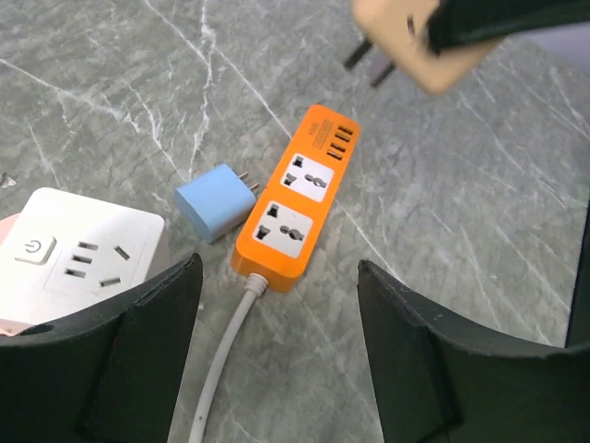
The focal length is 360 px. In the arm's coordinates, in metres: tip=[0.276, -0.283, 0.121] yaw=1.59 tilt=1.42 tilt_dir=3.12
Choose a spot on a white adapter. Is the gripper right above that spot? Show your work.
White adapter: at (75, 249)
Spot straight below the gripper: (248, 330)
Gap right in the picture ≈ -0.085 m
Gap up in the picture ≈ 0.007 m
Picture right, in the arm's axes = (cos(yaw), sin(yaw)) = (cos(1.59), sin(1.59)) = (-0.019, 1.000)
Picture up, in the arm's axes = (-sin(yaw), cos(yaw)) = (-1.000, -0.019)
Move = gap right × picture right + gap up × picture up = -0.085 × (-0.019, 1.000) + 0.007 × (-1.000, -0.019) = (-0.005, -0.085) m
New position = tip + move = (0.276, -0.283) + (-0.005, -0.085) = (0.271, -0.368) m
Length of the move = √((-0.005)² + (-0.085)²) = 0.085 m
Lined up (within 0.02 m)? 0.085 ≥ 0.02, so no
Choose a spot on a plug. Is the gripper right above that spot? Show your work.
Plug: at (216, 202)
Spot straight below the gripper: (248, 330)
Gap right in the picture ≈ -0.032 m
Gap up in the picture ≈ 0.078 m
Picture right, in the arm's axes = (cos(yaw), sin(yaw)) = (cos(1.59), sin(1.59)) = (-0.019, 1.000)
Picture up, in the arm's axes = (-sin(yaw), cos(yaw)) = (-1.000, -0.019)
Move = gap right × picture right + gap up × picture up = -0.032 × (-0.019, 1.000) + 0.078 × (-1.000, -0.019) = (-0.077, -0.033) m
New position = tip + move = (0.276, -0.283) + (-0.077, -0.033) = (0.199, -0.316) m
Length of the move = √((-0.077)² + (-0.033)²) = 0.084 m
Lined up (within 0.02 m)? 0.084 ≥ 0.02, so no
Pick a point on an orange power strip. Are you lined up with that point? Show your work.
Orange power strip: at (277, 239)
Spot straight below the gripper: (248, 330)
Gap right in the picture ≈ 0.012 m
Gap up in the picture ≈ 0.054 m
Picture right, in the arm's axes = (cos(yaw), sin(yaw)) = (cos(1.59), sin(1.59)) = (-0.019, 1.000)
Picture up, in the arm's axes = (-sin(yaw), cos(yaw)) = (-1.000, -0.019)
Move = gap right × picture right + gap up × picture up = 0.012 × (-0.019, 1.000) + 0.054 × (-1.000, -0.019) = (-0.054, 0.011) m
New position = tip + move = (0.276, -0.283) + (-0.054, 0.011) = (0.222, -0.272) m
Length of the move = √((-0.054)² + 0.011²) = 0.055 m
Lined up (within 0.02 m)? 0.055 ≥ 0.02, so no
